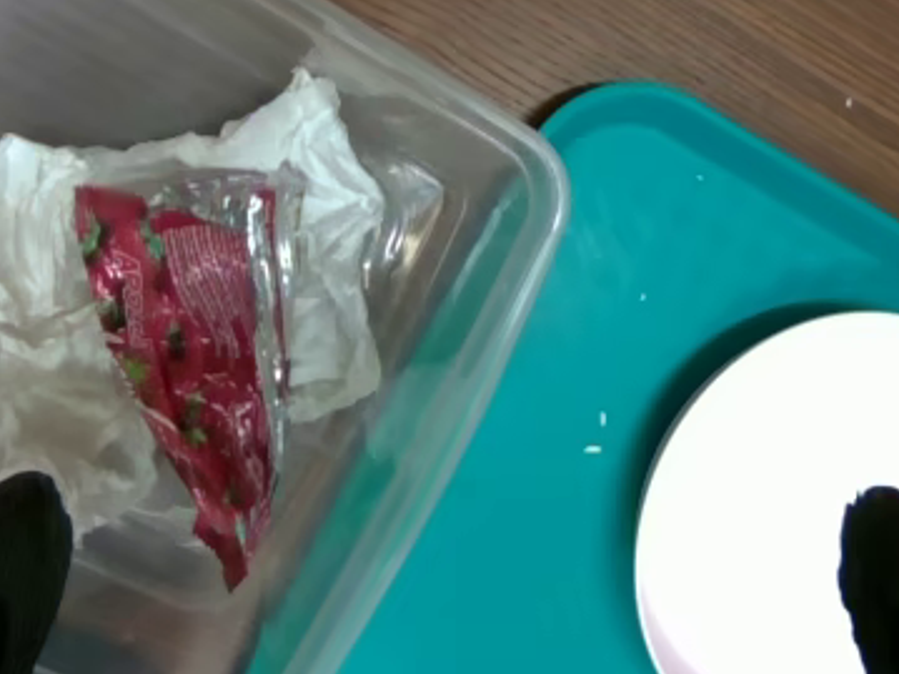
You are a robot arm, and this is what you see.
Question: Tell me which way, left or right, the TCP should go for the white bowl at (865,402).
[1] left
[2] right
Answer: 2

Question: Does the direction the gripper faces take it within 4 cm of the red wrapper?
[1] No
[2] Yes
Answer: 1

Question: From the fingertips, how far forward (along the gripper axis) is the teal serving tray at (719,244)?
[1] 22.3 cm
[2] 5.5 cm
[3] 11.0 cm
[4] 2.7 cm
Answer: 1

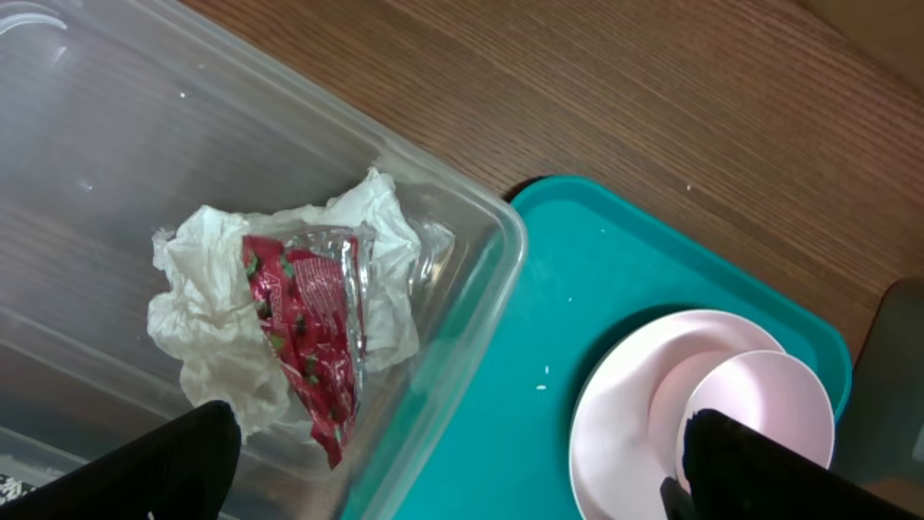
Question: Tell me which way, left or right, the TCP should go for the white napkin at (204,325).
[1] right
[2] left
Answer: 2

Question: From the fingertips, how far forward (along the gripper axis) is the white napkin?
[1] 7.8 cm
[2] 13.5 cm
Answer: 2

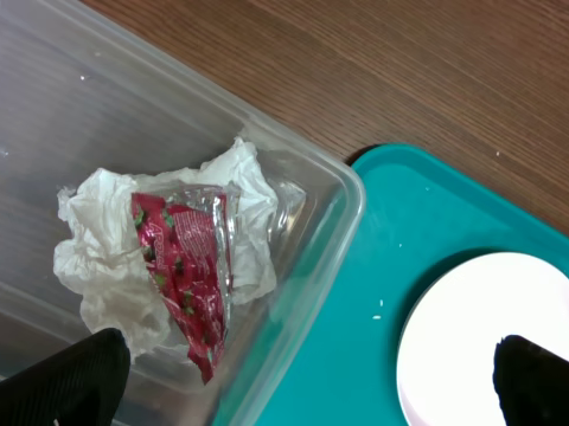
Question: Tell me which way, left or right, the TCP should go for the red wrapper.
[1] right
[2] left
Answer: 2

Question: From the fingertips, how far forward (along the gripper axis) is the teal serving tray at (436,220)?
[1] 22.3 cm
[2] 48.8 cm
Answer: 1

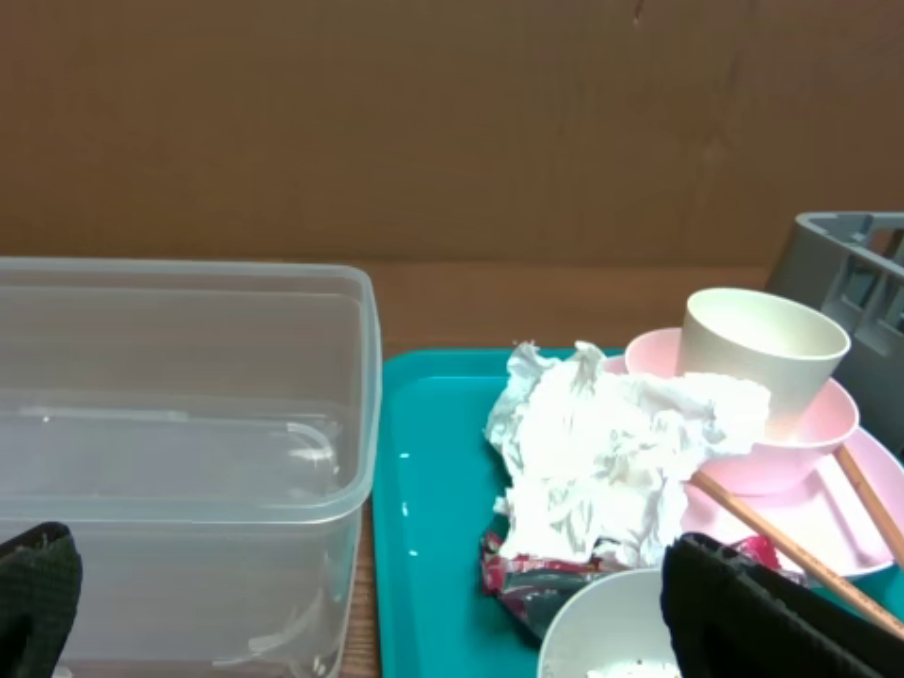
Question: Tell me which way, left or right, the TCP should go for the white-pink bowl at (769,471).
[1] right
[2] left
Answer: 1

Question: From the fingertips, how far forward (along the gripper axis) is the white-pink bowl at (769,471)?
[1] 37.3 cm
[2] 17.1 cm
Answer: 2

